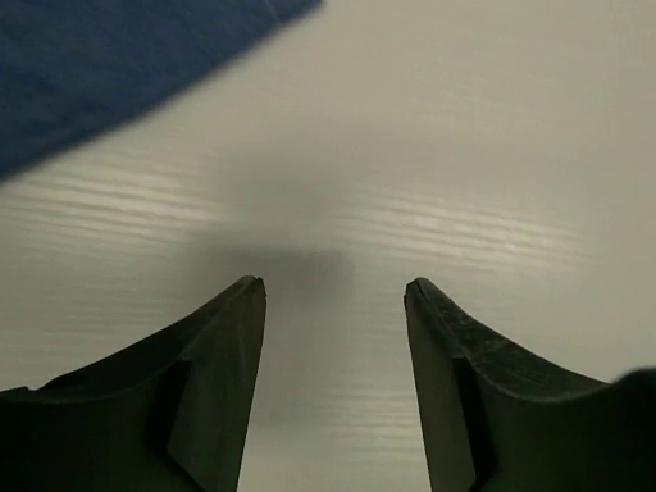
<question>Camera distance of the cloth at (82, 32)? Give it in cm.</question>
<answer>16.0</answer>
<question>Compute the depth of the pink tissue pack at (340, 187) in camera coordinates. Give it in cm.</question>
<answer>not found</answer>
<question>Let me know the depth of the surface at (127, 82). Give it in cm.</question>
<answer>16.2</answer>
